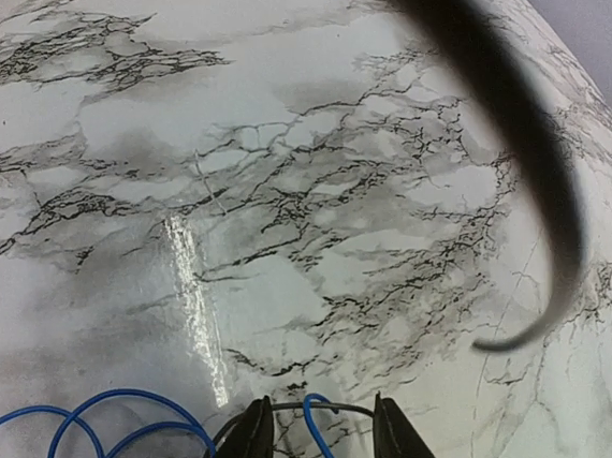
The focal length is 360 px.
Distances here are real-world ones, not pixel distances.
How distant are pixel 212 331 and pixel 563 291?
0.640 ft

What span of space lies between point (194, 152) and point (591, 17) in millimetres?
677

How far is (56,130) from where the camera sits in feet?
0.399

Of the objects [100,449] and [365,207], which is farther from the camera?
[365,207]

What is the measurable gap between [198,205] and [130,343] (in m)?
0.055

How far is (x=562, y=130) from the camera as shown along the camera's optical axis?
0.266 m

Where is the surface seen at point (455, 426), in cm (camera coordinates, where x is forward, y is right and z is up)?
(12.4, 6.0, -8.1)

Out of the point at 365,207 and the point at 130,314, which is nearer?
the point at 130,314

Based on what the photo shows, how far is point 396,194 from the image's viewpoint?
162 millimetres

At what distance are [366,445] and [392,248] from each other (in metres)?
0.080

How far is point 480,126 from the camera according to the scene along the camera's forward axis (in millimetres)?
212

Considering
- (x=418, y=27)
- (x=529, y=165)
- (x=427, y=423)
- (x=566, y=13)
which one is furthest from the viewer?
(x=566, y=13)

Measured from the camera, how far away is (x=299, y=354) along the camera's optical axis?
119mm

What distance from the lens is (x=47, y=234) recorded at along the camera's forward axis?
10.6cm

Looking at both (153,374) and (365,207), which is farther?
(365,207)

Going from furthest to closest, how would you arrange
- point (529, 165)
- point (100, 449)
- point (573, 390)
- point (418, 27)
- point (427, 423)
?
point (418, 27) → point (529, 165) → point (573, 390) → point (427, 423) → point (100, 449)

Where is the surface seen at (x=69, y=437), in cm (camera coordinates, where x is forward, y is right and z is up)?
(8.3, -7.4, -6.4)

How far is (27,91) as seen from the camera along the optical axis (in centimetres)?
12.3

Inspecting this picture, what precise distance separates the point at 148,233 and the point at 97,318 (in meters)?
0.035

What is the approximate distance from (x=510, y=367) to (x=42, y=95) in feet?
0.813

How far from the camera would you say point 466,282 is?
154mm

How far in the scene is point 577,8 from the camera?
425mm

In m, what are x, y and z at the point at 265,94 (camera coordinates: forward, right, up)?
(0.162, -0.019, 0.063)
